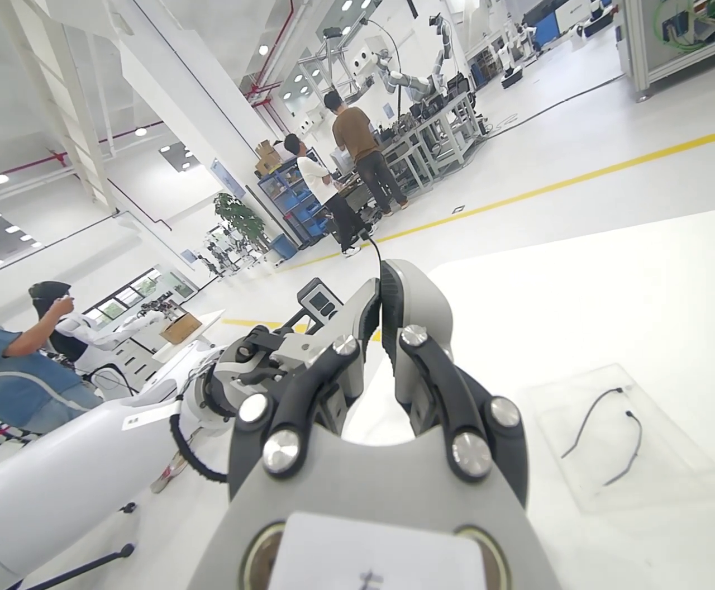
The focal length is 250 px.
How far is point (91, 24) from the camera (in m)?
3.18
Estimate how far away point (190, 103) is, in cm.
392.1
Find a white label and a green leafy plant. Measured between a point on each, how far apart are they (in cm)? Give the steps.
White label: at (324, 552), depth ≈ 4.4 cm
Green leafy plant: at (227, 205), depth ≈ 512.2 cm
Offset in the image plane ≈ 347.1 cm
Depth offset = 512.2 - 4.4 = 507.8 cm
Total distance = sqrt(offset in the image plane^2 + depth offset^2) = sqrt(347.1^2 + 507.8^2) = 615.1 cm
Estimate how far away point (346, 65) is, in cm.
378.5
